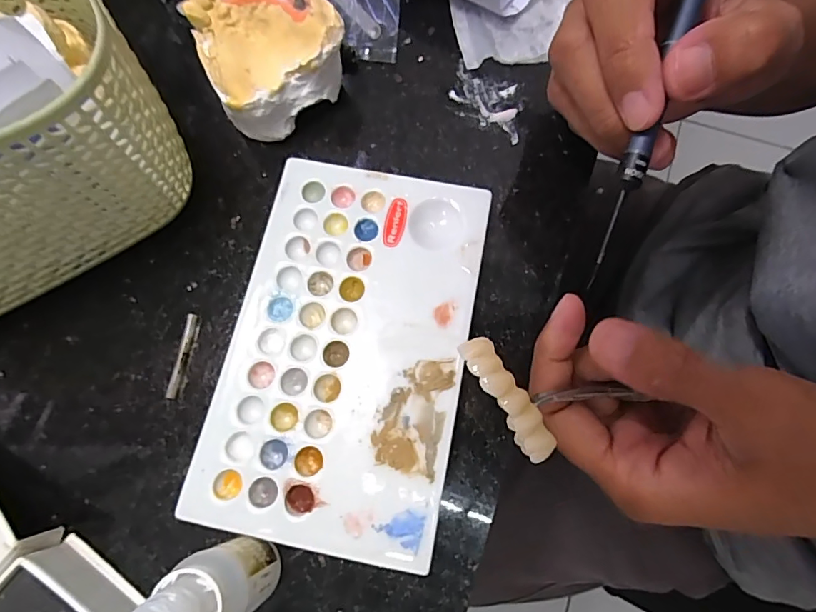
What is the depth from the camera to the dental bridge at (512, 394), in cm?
15.2
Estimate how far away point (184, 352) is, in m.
0.196
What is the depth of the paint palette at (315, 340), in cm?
19.5
